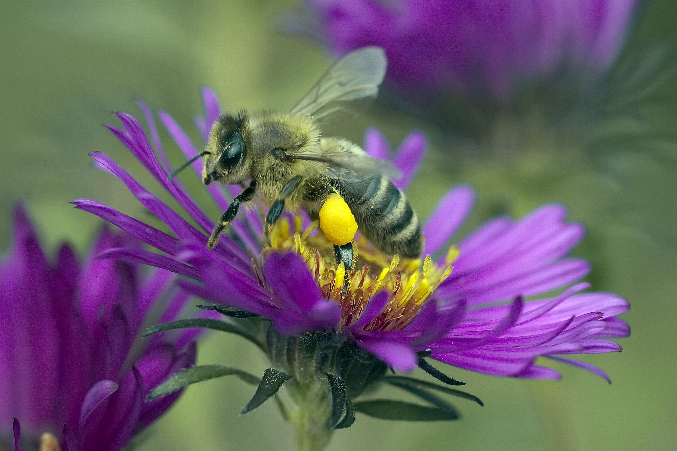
[request] How long do you think the purple flower seen at 382,284 is (mm)?
[reply] approx. 32 mm
